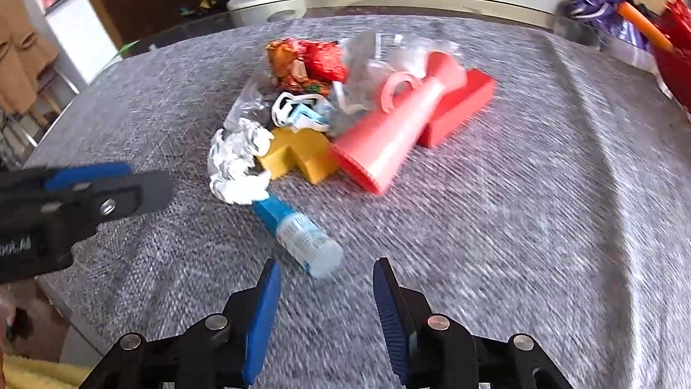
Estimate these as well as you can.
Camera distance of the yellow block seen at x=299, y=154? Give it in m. 0.166 metres.
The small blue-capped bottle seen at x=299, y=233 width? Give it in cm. 1.9 centimetres.
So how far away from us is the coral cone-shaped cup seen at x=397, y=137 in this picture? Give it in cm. 14.3 centimetres.
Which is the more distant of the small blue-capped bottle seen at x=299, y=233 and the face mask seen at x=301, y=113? The face mask.
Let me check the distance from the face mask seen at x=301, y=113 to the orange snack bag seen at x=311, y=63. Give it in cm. 4.3 centimetres.
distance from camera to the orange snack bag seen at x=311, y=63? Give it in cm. 18.0 centimetres.
